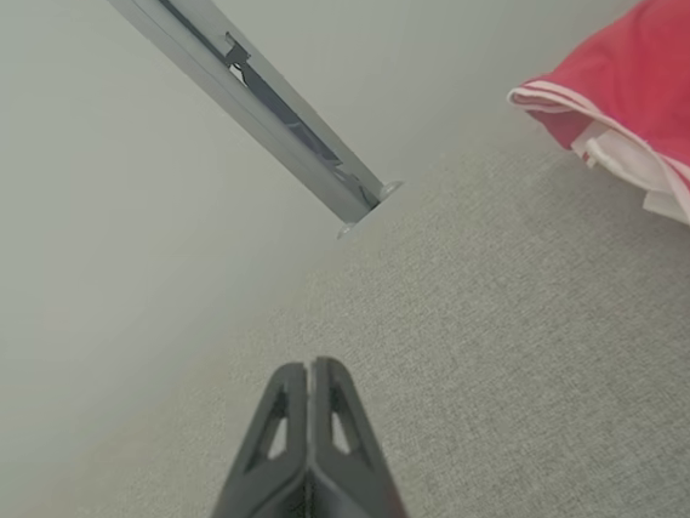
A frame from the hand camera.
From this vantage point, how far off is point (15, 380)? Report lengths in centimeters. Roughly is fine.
It's 84 centimeters away.
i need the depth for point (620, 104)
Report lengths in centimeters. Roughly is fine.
Looks like 25 centimeters.
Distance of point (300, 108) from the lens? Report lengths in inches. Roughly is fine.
It's 29 inches away.
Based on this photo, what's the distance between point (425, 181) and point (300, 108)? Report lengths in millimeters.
They're about 321 millimeters apart.
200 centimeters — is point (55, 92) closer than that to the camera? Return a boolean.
true
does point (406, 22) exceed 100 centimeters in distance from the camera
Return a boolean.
false
